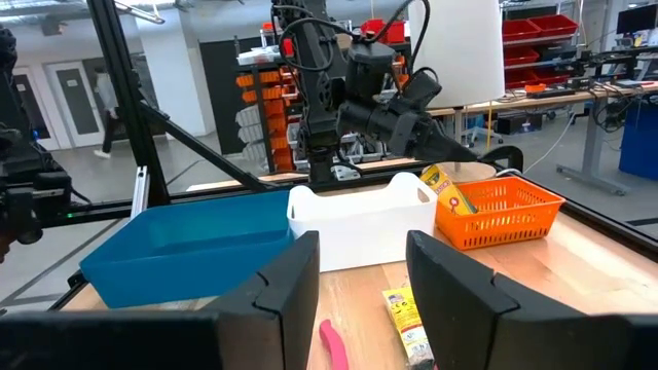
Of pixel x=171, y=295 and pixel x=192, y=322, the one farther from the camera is pixel x=171, y=295.
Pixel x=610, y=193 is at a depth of 2.47 m.
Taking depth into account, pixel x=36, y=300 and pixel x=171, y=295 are 2.17 m apart.
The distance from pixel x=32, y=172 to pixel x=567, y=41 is 4.00 m.
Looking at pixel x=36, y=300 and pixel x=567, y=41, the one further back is pixel x=567, y=41.
